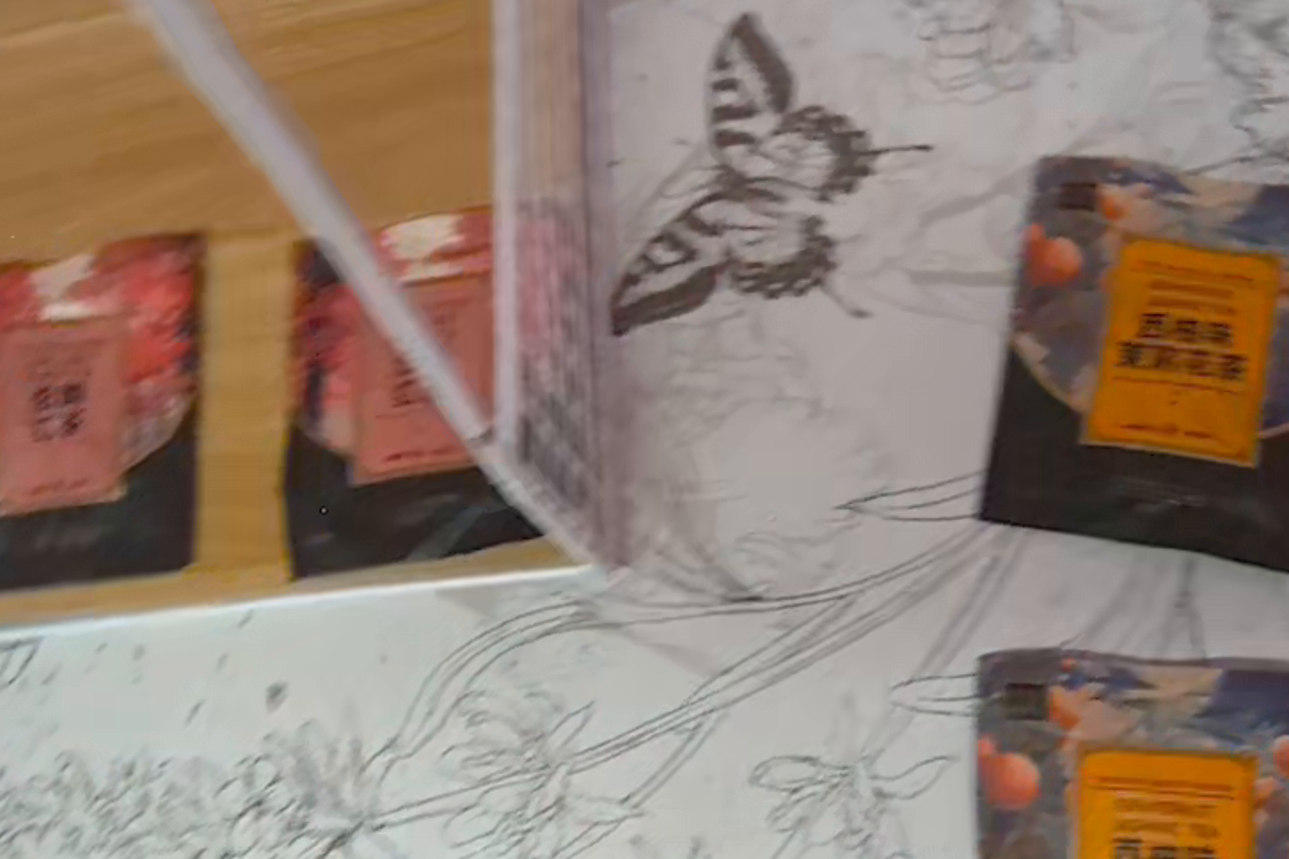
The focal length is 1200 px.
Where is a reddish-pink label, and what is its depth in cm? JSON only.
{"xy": [52, 401], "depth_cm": 32.6}
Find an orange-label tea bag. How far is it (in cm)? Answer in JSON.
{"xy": [1165, 808], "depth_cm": 25.9}
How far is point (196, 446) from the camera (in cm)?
31.8
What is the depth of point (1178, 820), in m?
0.26
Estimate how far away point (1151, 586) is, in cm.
27.6
